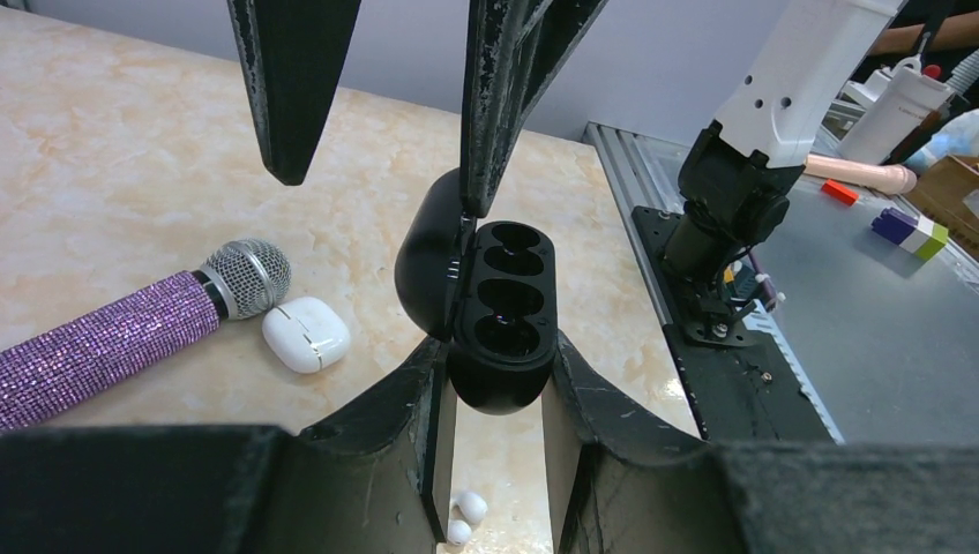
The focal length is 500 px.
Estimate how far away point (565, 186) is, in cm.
58.3
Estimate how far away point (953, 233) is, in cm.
243.9
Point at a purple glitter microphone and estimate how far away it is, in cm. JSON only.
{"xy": [59, 368], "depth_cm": 24.4}
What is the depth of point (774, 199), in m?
0.401
